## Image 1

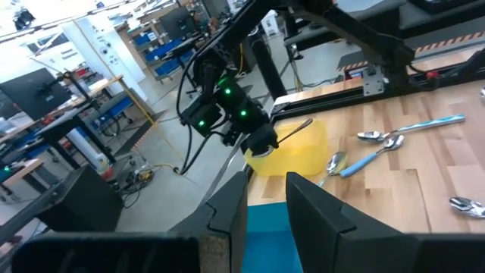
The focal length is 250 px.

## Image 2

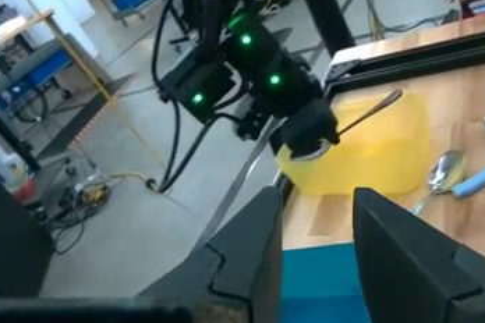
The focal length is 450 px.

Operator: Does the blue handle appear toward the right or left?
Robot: right
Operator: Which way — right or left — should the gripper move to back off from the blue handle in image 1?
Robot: left
